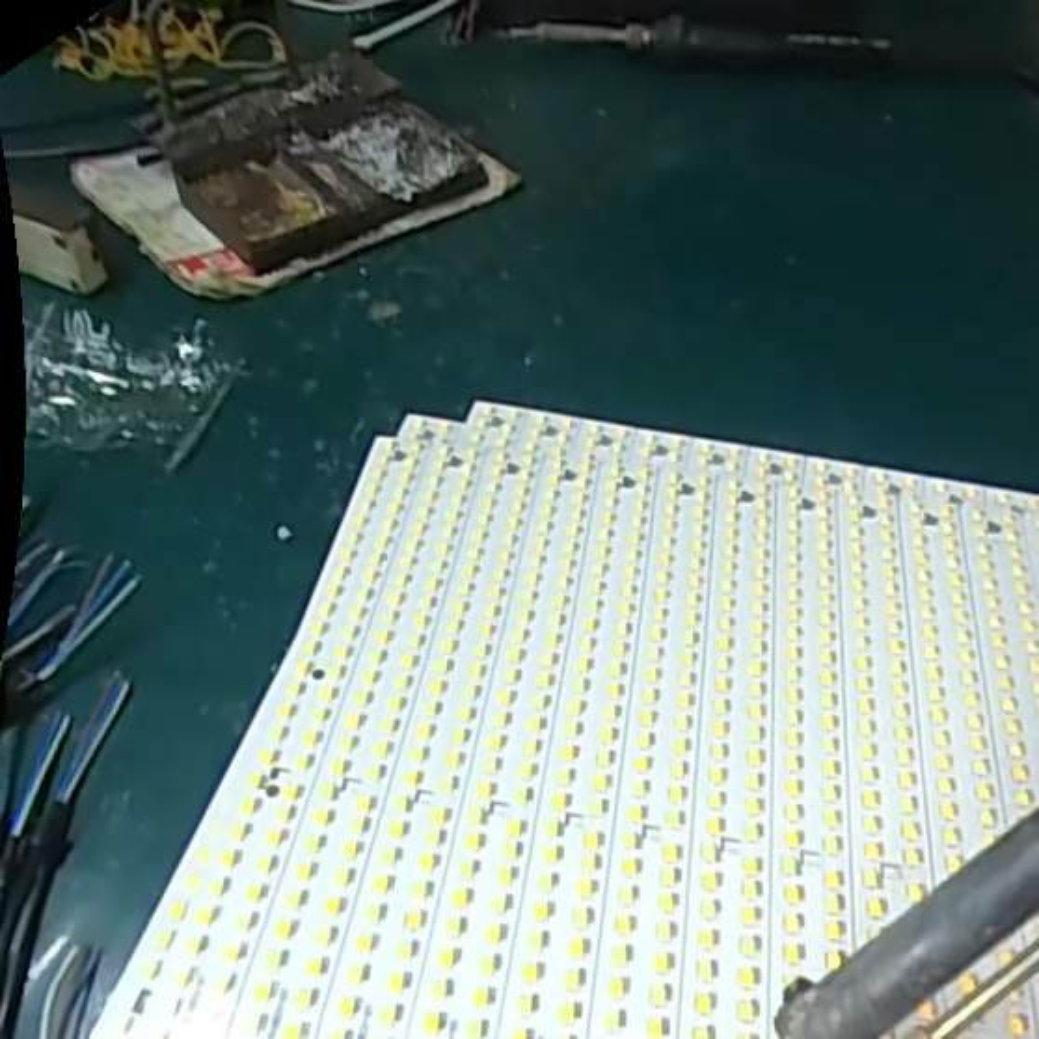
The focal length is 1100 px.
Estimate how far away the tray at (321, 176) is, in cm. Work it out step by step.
Opposite edges: (71, 165), (520, 182)
Physical span ≈ 18.6 cm
Apparent span = sqrt((520 - 71)^2 + (182 - 165)^2) = 449 px
Depth = focal length * physical span / apparent span = 1100 * 18.6 / 449 = 45.6 cm
